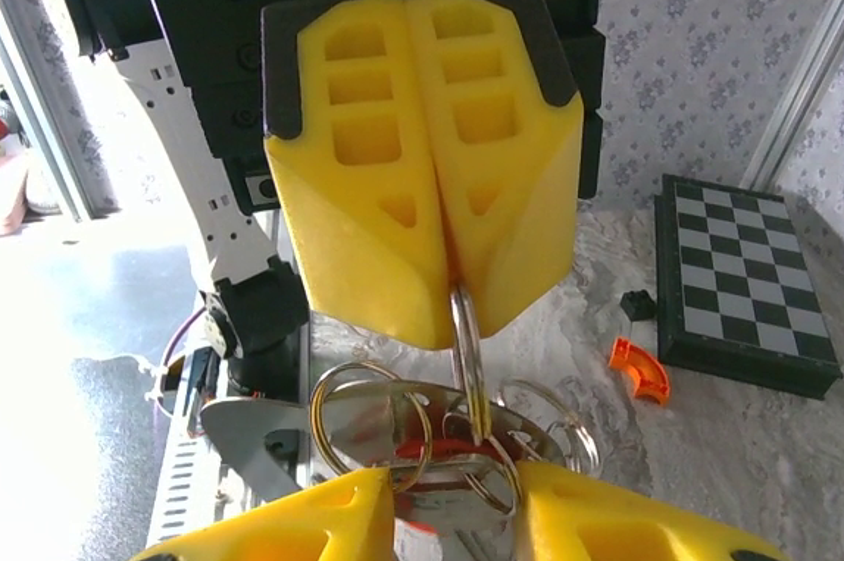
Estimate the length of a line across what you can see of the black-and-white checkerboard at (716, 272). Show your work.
True size: about 18.7 cm
Endpoints: (660, 269), (811, 279)
Apparent size = sqrt((811 - 660)^2 + (279 - 269)^2) = 151 px
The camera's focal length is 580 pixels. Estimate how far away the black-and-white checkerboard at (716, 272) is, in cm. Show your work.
Depth = focal length * true size / apparent size = 580 * 18.7 / 151 = 71.8 cm
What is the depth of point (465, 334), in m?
0.08
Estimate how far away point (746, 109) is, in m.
0.86
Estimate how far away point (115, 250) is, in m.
0.72
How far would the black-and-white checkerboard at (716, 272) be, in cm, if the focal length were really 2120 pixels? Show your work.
Depth = focal length * true size / apparent size = 2120 * 18.7 / 151 = 262.5 cm
